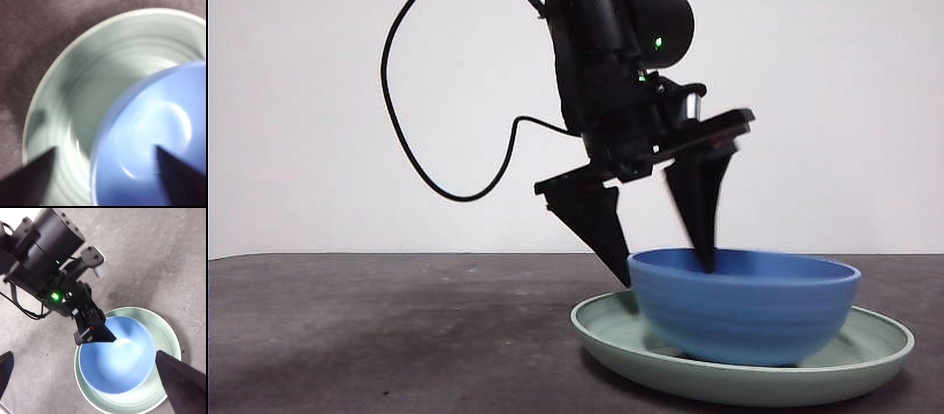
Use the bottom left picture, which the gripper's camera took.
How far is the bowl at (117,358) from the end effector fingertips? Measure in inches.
10.6

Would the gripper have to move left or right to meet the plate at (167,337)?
right

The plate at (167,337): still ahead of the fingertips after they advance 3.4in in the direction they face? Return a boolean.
true

